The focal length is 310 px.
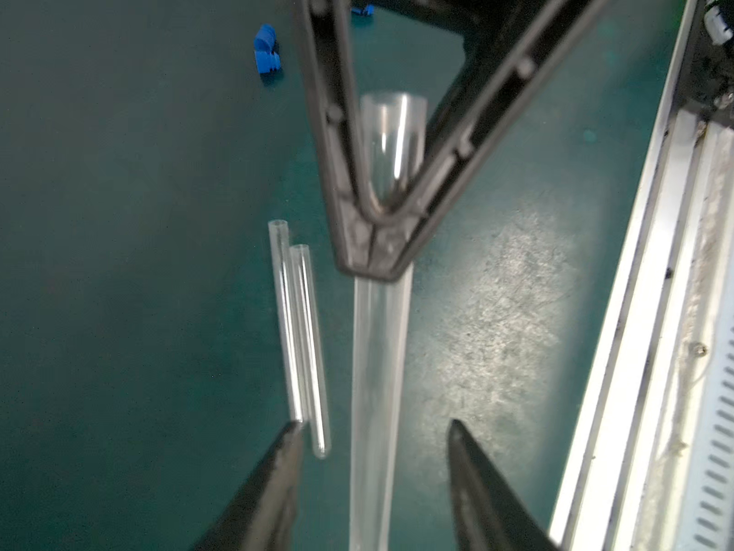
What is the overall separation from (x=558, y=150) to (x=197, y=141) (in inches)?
12.68

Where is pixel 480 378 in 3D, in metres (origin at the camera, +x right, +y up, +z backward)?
(0.091, -0.076, -0.246)

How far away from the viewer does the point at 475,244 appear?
261mm

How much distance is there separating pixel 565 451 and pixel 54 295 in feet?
1.36

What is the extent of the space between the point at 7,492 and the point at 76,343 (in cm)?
10.1

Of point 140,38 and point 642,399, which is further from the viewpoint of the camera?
point 140,38

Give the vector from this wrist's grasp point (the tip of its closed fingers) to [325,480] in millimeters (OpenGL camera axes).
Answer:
(-32, -94, -137)

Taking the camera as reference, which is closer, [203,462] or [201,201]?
[203,462]

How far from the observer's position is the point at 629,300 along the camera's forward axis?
25.8 centimetres

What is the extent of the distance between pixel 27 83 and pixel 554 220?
47.8 centimetres

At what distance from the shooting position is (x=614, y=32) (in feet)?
0.96

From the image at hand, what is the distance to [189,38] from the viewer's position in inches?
11.13

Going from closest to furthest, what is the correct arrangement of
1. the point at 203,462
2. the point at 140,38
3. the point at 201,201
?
the point at 203,462, the point at 201,201, the point at 140,38

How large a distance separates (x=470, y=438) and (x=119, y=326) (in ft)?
0.90

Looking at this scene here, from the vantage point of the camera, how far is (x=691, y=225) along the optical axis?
267 mm

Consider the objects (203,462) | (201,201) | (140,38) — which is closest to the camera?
(203,462)

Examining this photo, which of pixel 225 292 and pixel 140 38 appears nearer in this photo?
pixel 225 292

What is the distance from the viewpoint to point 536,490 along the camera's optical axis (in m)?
0.24

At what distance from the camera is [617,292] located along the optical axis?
0.848 ft

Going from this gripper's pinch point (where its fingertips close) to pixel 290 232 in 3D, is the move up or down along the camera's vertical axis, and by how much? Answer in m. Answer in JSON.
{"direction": "up", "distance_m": 0.082}

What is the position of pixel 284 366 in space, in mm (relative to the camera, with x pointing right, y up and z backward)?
(-64, -66, -244)

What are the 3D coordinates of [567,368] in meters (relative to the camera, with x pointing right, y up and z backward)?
(0.162, -0.070, -0.249)

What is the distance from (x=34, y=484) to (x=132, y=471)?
0.07 meters

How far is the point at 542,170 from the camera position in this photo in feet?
0.89

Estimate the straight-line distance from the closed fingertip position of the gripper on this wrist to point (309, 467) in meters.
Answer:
0.17

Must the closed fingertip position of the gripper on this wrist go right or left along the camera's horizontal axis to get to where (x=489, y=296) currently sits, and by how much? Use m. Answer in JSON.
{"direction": "right", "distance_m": 0.100}

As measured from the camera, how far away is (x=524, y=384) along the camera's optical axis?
0.25 meters
